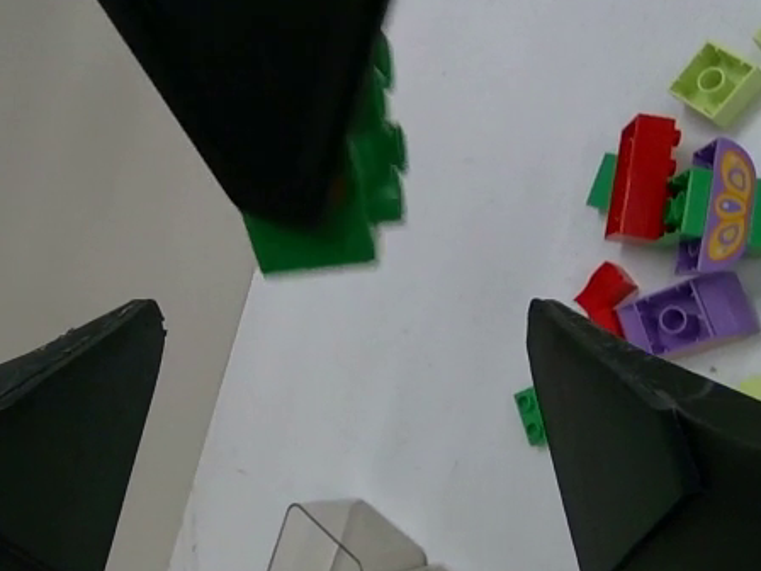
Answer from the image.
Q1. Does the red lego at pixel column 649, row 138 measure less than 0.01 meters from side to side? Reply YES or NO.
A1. NO.

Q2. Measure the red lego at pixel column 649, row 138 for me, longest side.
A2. About 64 millimeters.

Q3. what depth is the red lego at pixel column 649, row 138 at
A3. About 335 millimeters.

